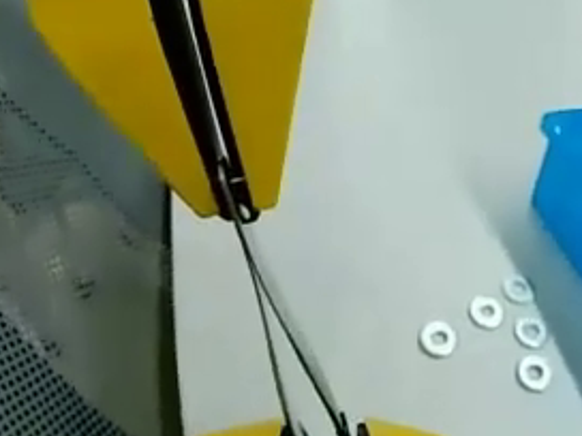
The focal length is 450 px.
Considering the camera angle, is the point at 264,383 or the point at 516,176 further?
the point at 516,176

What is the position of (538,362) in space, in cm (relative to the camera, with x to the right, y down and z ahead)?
(10.0, 6.0, 15.8)

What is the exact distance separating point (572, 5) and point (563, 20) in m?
0.086

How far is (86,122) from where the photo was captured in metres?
0.229

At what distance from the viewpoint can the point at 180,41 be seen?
0.067 metres

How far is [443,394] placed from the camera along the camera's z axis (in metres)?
0.156

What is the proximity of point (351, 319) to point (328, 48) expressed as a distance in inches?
10.33

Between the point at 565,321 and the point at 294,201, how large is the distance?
0.147 meters

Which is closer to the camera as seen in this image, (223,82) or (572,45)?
(223,82)

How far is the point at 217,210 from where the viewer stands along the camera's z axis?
7.0 cm

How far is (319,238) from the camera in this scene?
0.216m

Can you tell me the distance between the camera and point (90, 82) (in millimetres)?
62

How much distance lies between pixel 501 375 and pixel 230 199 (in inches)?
5.65

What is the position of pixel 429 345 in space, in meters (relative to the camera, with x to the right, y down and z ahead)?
(0.055, 0.051, 0.169)

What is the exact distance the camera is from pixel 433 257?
0.666 feet

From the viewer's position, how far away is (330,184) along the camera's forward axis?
24.3 centimetres

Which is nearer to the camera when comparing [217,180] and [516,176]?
[217,180]
